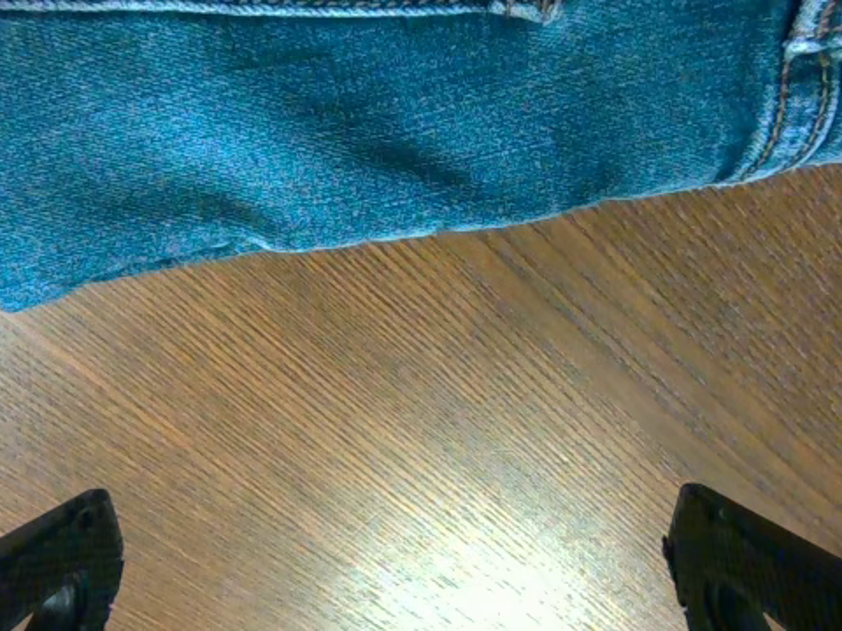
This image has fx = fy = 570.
left shift needed to align gripper with the jeans at column 158, row 134?

Yes.

i need the depth for the jeans at column 158, row 134

Approx. 113 mm.

What up/down adjustment of the end effector, in its own frame, centers it on the jeans at column 158, row 134?

Up: 55 mm.

